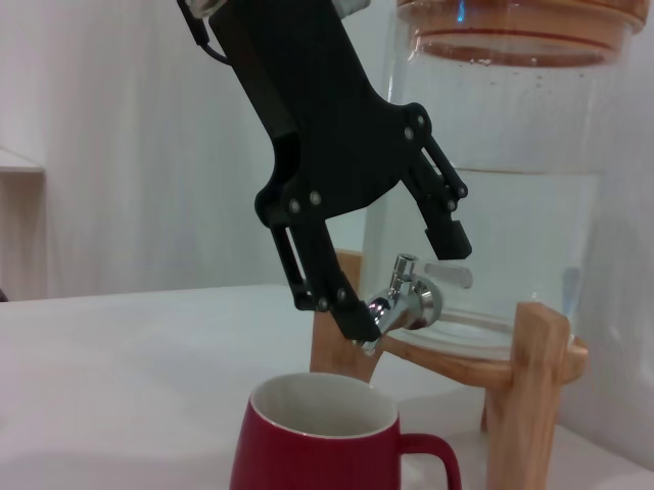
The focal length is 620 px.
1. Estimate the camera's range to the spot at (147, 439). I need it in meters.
0.45
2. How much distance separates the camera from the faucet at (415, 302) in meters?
0.36
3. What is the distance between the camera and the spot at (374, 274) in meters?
0.40
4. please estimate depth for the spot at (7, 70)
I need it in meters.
1.85
